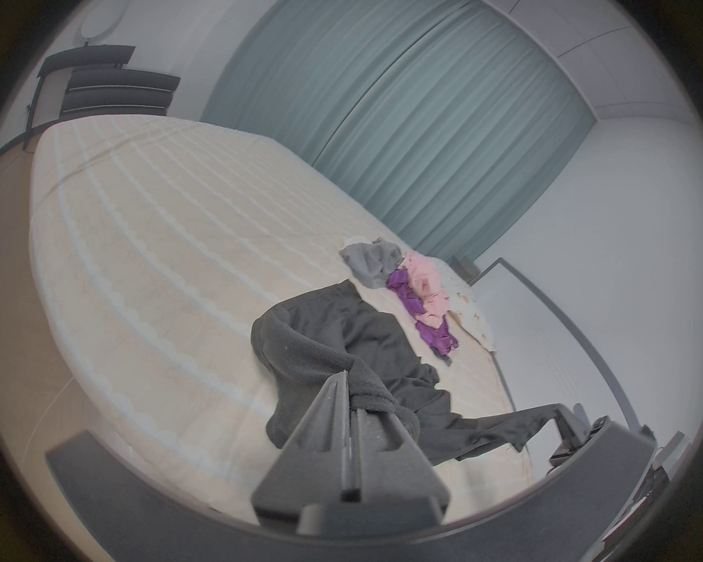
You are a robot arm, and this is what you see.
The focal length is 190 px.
Of point 289,209 and point 192,232, the one sitting further away is point 289,209.
Between point 472,211 and point 248,179, the one that comes first in depth is point 248,179.
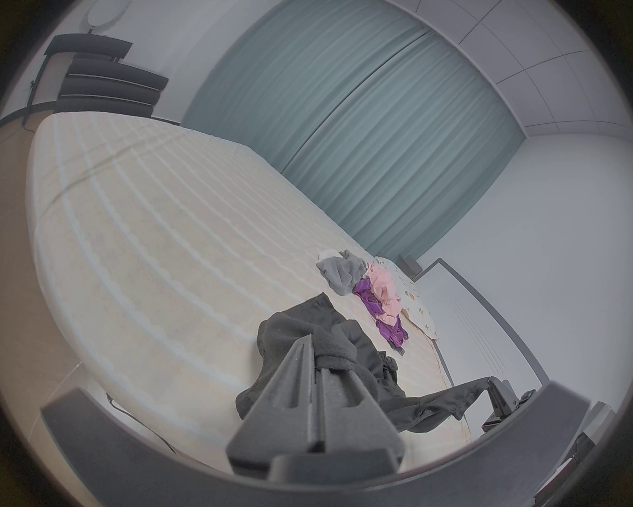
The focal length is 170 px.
Of point 180,151 and point 395,111, the one sitting further away is point 395,111.
Between point 186,313 and point 404,235, the one that comes first in depth is point 186,313.
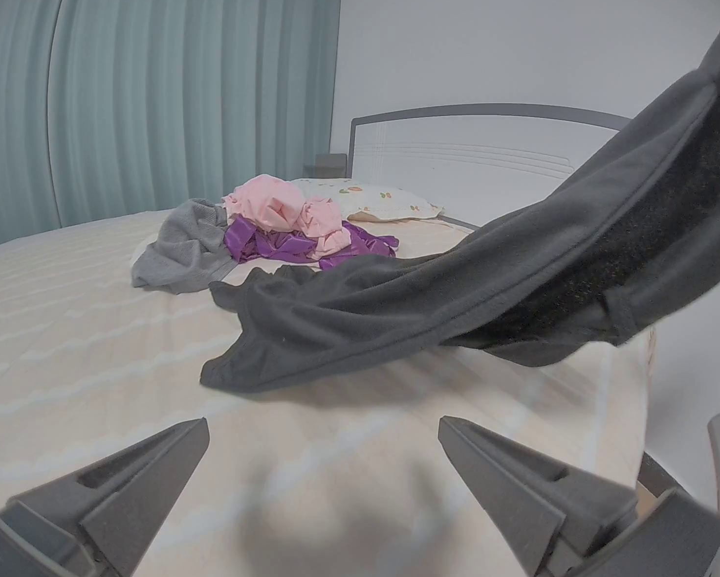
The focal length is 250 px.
Of point 175,220 and point 363,140, the one sitting further away is point 363,140.
Between point 248,125 and point 124,213, the one that comes first in depth is point 124,213.
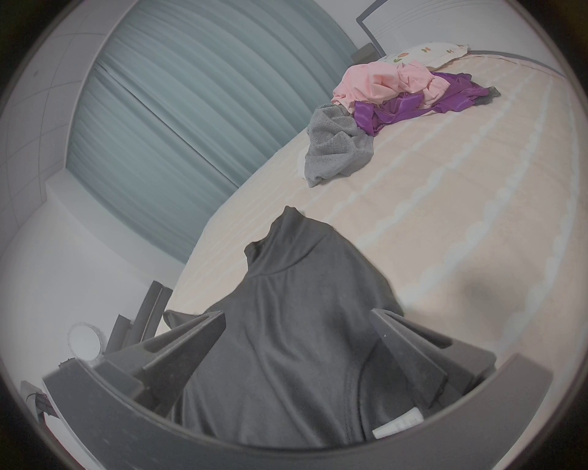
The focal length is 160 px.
Of point 176,310 and point 180,242, the one sitting further away is point 180,242.
Between point 202,253 and point 302,236, the one that comes first in depth is point 302,236.
